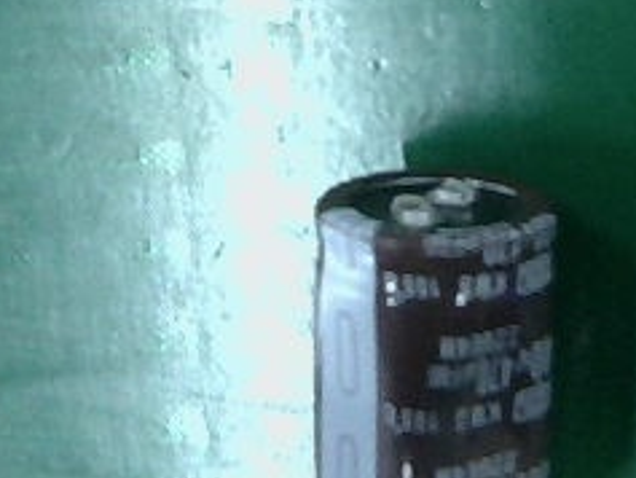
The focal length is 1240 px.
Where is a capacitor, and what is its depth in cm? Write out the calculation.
Location: (436, 264)
Opposite edges: (318, 402), (548, 402)
Apparent size = 548 - 318 = 230 px
Real size ≈ 2.9 cm
Distance = focal length * real size / apparent size = 1240 * 2.9 / 230 = 15.6 cm
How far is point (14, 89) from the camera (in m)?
0.19
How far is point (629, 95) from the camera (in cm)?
16.4
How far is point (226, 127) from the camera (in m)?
0.18
